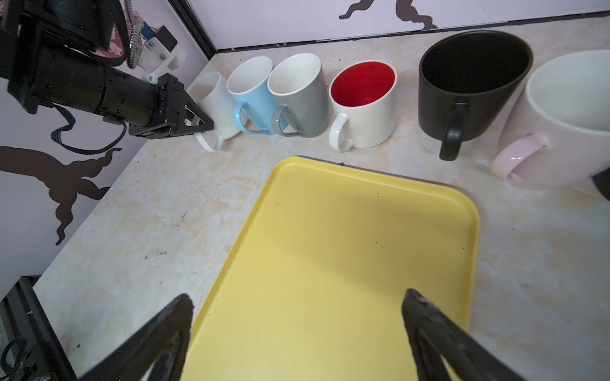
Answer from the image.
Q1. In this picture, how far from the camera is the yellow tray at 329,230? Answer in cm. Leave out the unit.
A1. 27.9

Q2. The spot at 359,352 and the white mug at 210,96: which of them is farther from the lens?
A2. white mug at 210,96

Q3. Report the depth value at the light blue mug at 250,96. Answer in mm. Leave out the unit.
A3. 322

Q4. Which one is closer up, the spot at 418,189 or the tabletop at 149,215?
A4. spot at 418,189

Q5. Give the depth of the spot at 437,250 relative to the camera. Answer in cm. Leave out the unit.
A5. 22.7

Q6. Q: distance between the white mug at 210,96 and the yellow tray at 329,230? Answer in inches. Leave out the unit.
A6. 11.0

